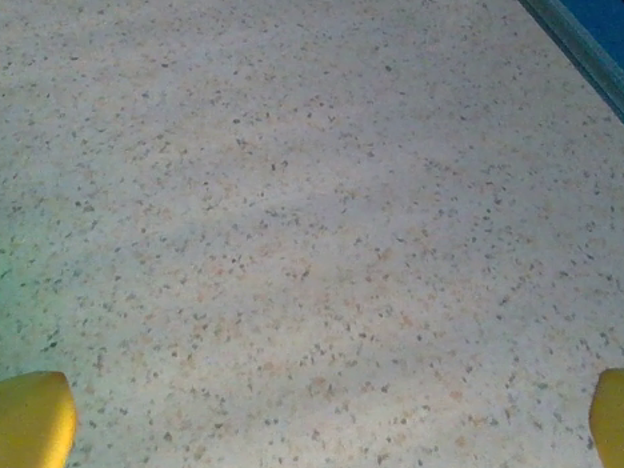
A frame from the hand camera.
Is pixel (82, 238) nearer to the point the photo was taken from than pixel (31, 4)? (Y/N)
=> Y.
distance camera pixel (502, 7)
(in mm)
=> That's 349 mm.
What is the distance between pixel (459, 34) and pixel (478, 260), measured point to point (mm)?
=> It comes to 170 mm.
Give me the range from the camera to pixel (452, 268). (in mm)
=> Somewhere near 244 mm.
If I'm looking through this camera, how far away is pixel (478, 260) (mm)?
=> Approximately 246 mm.
I'd like the distance from the camera to pixel (459, 34). (in mm)
=> Roughly 334 mm.
